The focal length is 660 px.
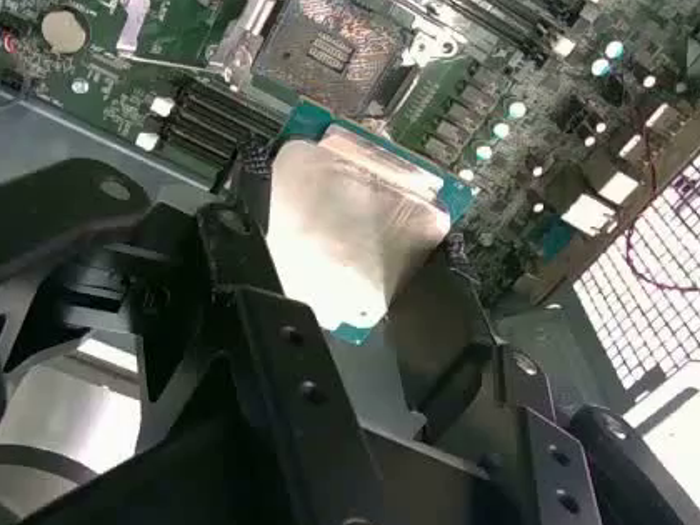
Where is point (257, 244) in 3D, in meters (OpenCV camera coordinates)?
(-0.015, -0.003, 0.108)

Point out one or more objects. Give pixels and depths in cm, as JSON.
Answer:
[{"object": "cpu", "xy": [345, 239], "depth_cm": 14.6}]

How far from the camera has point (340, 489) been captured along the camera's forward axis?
0.068 meters

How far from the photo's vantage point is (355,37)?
30.4cm

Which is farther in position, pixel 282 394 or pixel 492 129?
pixel 492 129

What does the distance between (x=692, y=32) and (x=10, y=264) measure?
32.7 centimetres

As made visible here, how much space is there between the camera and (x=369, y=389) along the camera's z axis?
297 millimetres

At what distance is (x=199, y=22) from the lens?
0.300 m

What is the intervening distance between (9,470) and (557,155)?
338 mm

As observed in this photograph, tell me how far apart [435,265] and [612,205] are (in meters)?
0.218

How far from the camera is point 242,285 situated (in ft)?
0.305

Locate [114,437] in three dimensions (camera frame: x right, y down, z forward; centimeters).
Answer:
(-14.5, 10.8, 39.7)

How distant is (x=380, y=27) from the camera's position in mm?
303

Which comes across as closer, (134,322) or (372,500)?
(372,500)

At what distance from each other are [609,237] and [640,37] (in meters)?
0.095

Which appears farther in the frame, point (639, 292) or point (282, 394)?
point (639, 292)

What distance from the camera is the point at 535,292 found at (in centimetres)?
36.8

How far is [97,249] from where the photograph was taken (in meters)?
0.095
